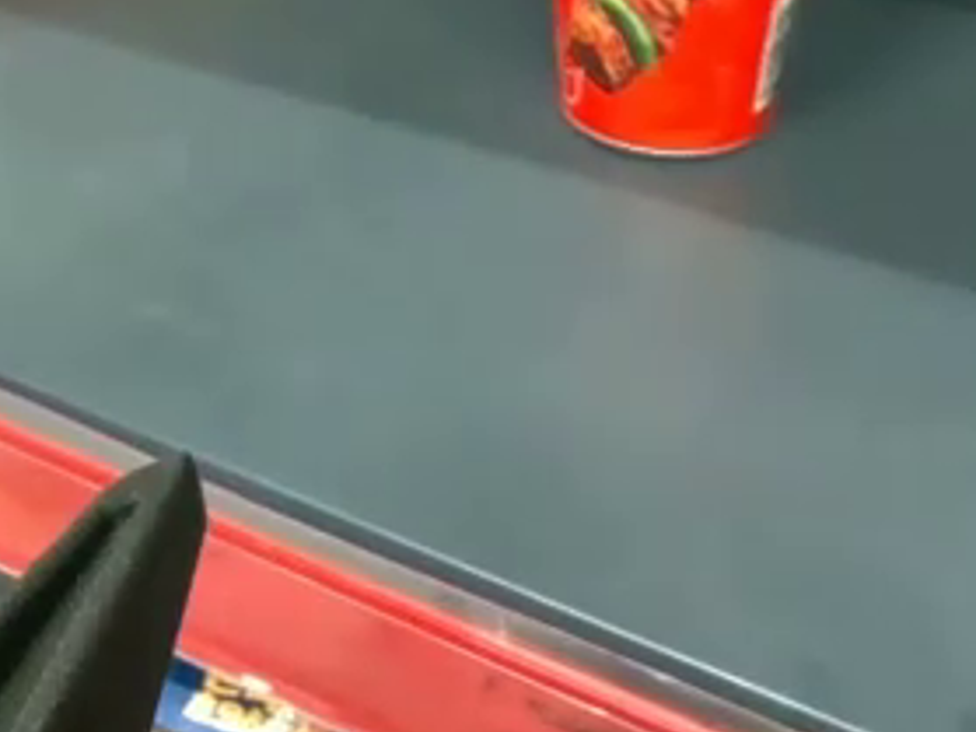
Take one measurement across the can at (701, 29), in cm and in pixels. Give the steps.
Physical size ≈ 6.3 cm
Edge pixels: (557, 29), (788, 29)
Size in the image = 788 - 557 = 231 px
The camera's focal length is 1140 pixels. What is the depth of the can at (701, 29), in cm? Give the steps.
Distance from the camera = focal length · physical size / size in the image = 1140 · 6.3 / 231 = 31.1 cm
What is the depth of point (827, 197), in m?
0.32
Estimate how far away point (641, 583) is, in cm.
23.8
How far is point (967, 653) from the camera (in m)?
0.23
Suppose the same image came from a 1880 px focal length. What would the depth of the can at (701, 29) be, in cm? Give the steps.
Distance from the camera = focal length · physical size / size in the image = 1880 · 6.3 / 231 = 51.3 cm
